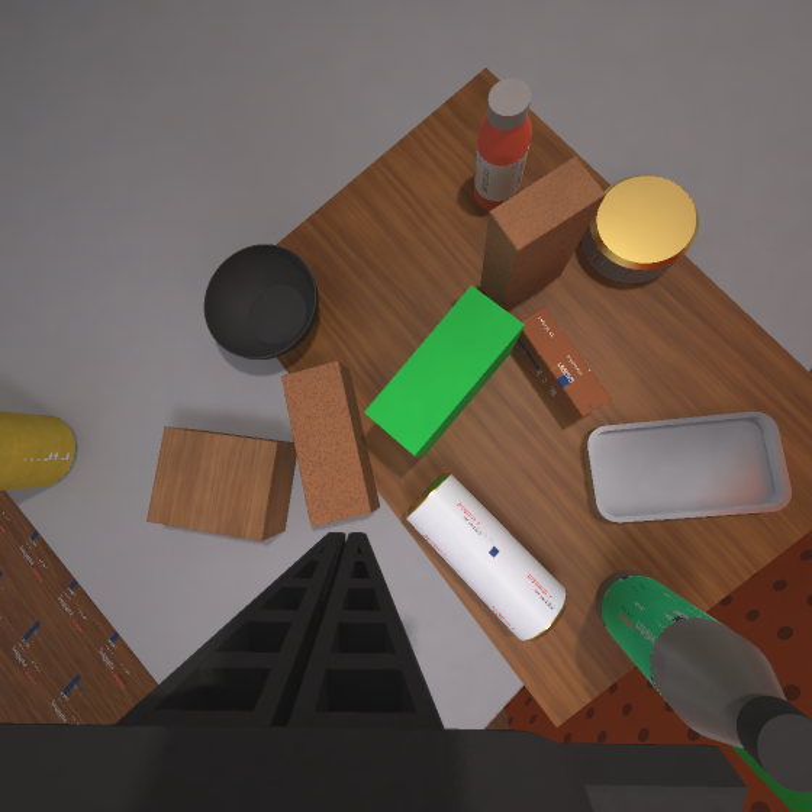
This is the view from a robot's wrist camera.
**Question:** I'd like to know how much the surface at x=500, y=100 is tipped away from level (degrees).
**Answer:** Approx. 0°

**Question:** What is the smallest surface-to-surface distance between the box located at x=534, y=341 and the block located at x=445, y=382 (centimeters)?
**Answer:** Approx. 0.9 cm

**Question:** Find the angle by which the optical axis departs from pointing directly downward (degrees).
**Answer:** Approx. 10°

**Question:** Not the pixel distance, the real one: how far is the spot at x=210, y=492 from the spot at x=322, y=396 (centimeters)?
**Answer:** Approx. 12.5 cm

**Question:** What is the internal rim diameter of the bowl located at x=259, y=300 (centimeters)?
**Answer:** Approx. 10.6 cm

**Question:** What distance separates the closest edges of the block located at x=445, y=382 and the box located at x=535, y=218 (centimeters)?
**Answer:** Approx. 2.3 cm

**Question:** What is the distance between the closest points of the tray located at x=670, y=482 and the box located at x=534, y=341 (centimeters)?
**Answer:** Approx. 1.6 cm

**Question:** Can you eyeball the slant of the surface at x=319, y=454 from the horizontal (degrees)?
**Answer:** Approx. 0°

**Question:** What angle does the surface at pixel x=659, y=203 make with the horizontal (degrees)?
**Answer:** Approx. 0°

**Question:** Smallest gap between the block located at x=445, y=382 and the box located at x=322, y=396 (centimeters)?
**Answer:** Approx. 2.2 cm

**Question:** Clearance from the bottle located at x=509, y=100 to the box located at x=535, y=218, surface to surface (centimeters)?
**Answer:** Approx. 5.2 cm

